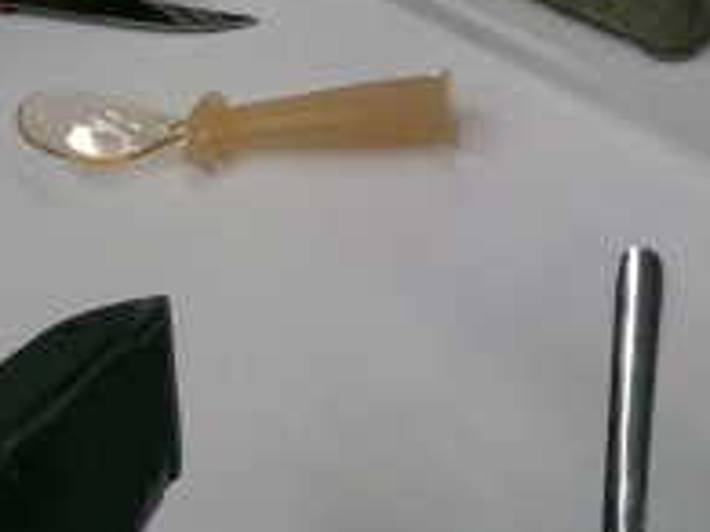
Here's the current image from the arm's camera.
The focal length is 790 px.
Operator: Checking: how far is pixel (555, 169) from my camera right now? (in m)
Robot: 0.211 m
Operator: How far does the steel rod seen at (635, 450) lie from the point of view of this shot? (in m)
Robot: 0.152 m
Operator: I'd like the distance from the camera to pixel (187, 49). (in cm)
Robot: 29.0 cm
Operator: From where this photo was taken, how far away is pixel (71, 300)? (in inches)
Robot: 8.5 in
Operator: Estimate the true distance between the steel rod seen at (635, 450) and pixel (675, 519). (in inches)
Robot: 0.6 in
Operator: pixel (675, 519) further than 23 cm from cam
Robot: No
